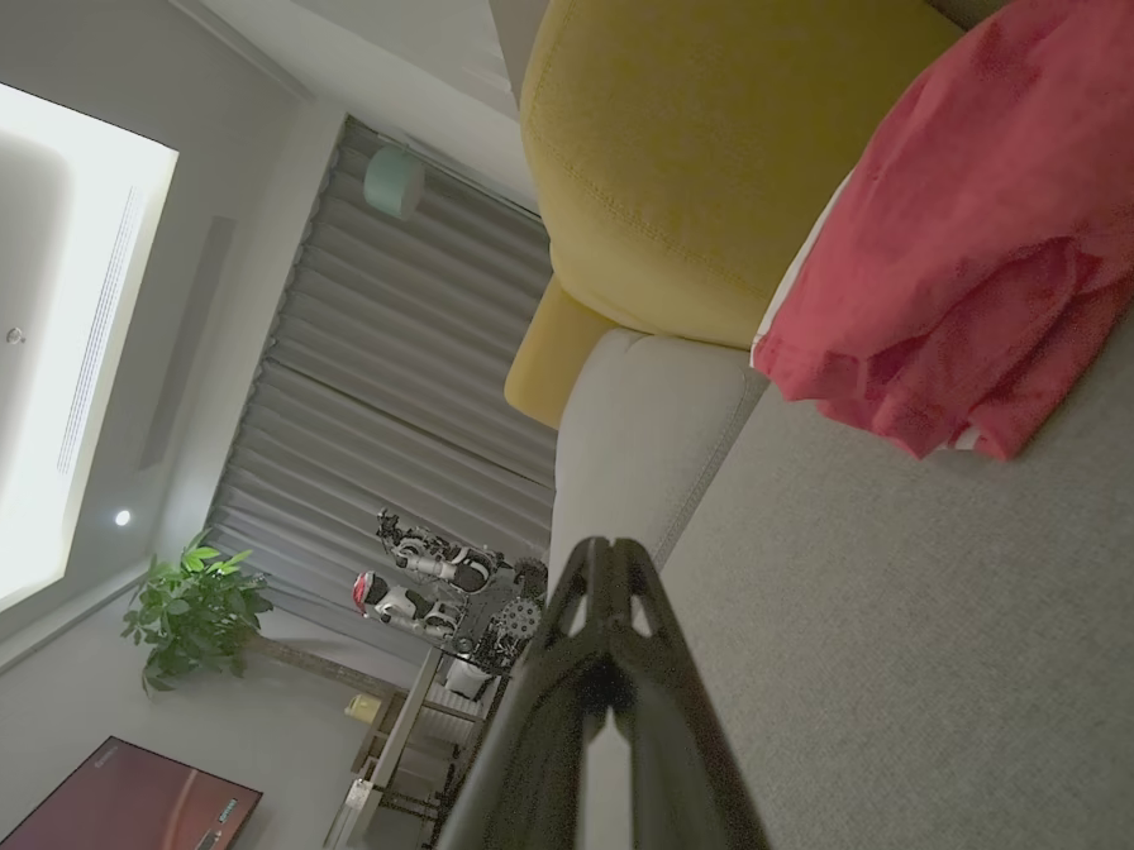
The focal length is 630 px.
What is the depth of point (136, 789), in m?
2.53
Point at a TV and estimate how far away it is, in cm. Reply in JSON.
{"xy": [117, 849], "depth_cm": 227.9}
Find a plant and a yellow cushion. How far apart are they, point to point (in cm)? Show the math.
Plant: at (201, 602), depth: about 322.3 cm
Yellow cushion: at (708, 103), depth: about 53.6 cm
Difference across the image: about 235.6 cm
Depth difference = 322.3 - 53.6 = 268.7 cm
Straight-line distance = sqrt(difference across the image^2 + depth difference^2) = sqrt(235.6^2 + 268.7^2) = 357.4 cm
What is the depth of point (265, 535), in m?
4.04
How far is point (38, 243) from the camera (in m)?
2.25
